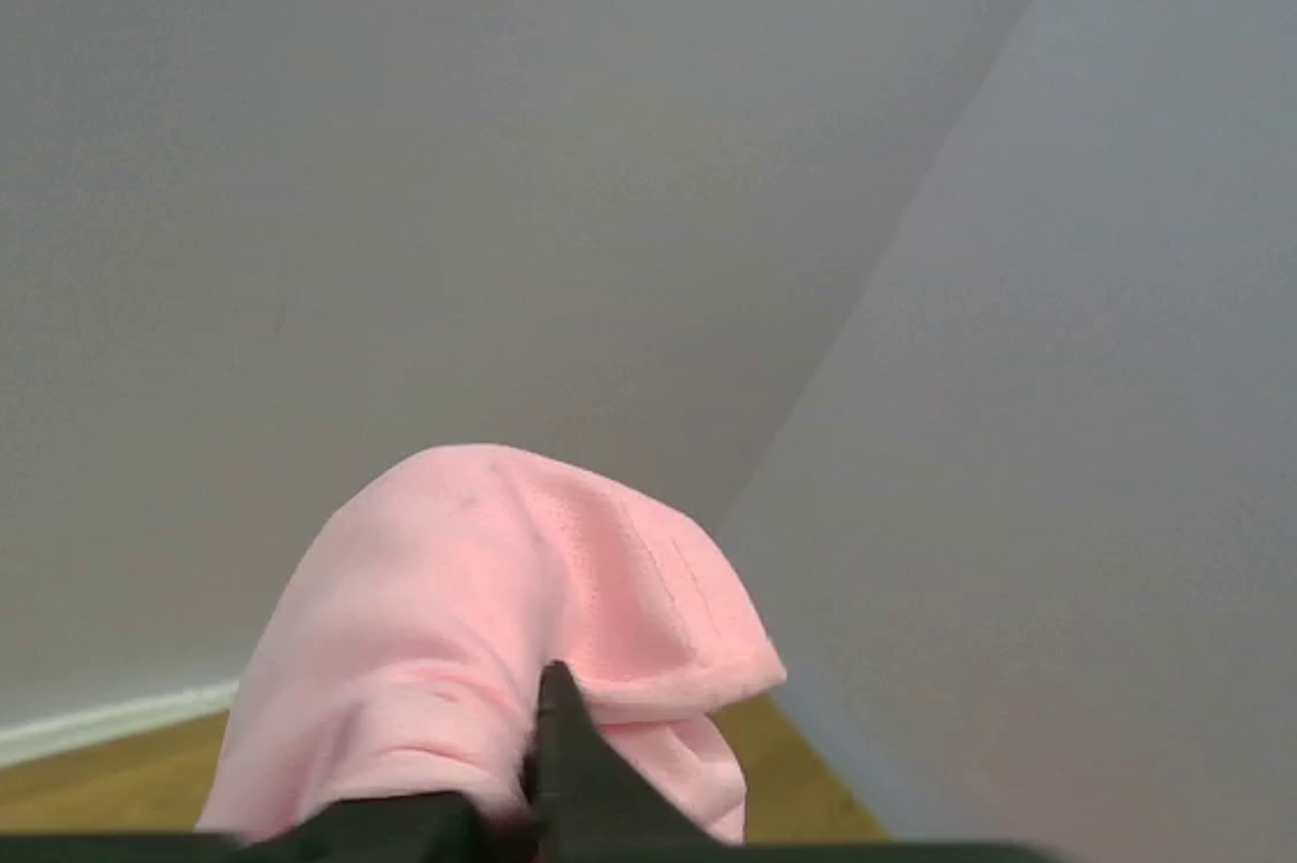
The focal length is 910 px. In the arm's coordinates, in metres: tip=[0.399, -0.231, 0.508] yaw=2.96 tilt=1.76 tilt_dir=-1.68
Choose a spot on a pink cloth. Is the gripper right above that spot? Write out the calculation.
Pink cloth: at (486, 564)
Spot straight below the gripper: (521, 680)
Error right in the picture ≈ -0.012 m
Error up in the picture ≈ 0.008 m
Picture right, in the arm's axes = (cos(yaw), sin(yaw)) = (cos(2.96), sin(2.96)) = (-0.984, 0.181)
Picture up, in the arm's axes = (-sin(yaw), cos(yaw)) = (-0.181, -0.984)
Move = error right * picture right + error up * picture up = -0.012 * (-0.984, 0.181) + 0.008 * (-0.181, -0.984) = (0.010, -0.010) m
Goal = tip + move = (0.399, -0.231) + (0.010, -0.010) = (0.409, -0.241) m
Length of the move = sqrt(0.010^2 + (-0.010)^2) = 0.014 m
Lined up (within 0.02 m)? 0.014 < 0.02, so yes
